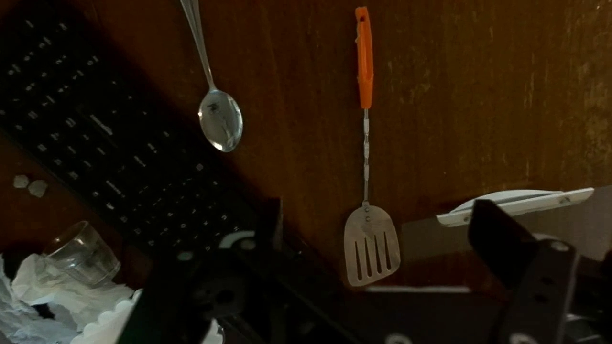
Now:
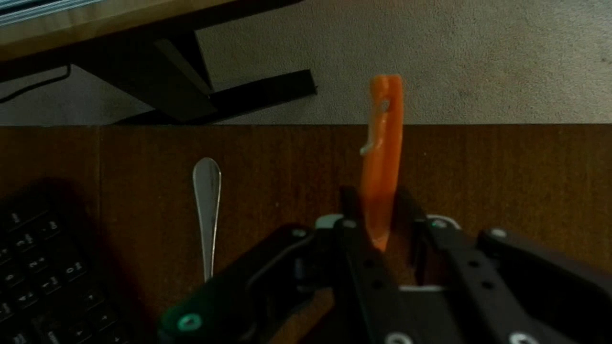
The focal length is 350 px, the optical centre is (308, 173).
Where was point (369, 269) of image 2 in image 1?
on the gripper
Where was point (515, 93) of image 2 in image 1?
out of view
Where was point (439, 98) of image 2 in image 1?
out of view
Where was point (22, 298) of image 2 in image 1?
[60, 90]
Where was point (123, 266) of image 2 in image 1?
[132, 59]
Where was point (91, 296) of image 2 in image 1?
[114, 82]
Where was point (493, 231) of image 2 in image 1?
on the gripper
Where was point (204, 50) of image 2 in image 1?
out of view
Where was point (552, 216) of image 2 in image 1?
out of view
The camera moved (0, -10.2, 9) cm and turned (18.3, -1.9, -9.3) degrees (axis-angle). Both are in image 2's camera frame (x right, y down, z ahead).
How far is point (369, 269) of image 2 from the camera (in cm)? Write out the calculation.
In image 1: it moves with the camera, so can't triangulate
Depth: about 9.4 cm
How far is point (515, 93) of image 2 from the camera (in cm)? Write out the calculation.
In image 1: out of view, so can't triangulate
Depth: about 113.5 cm
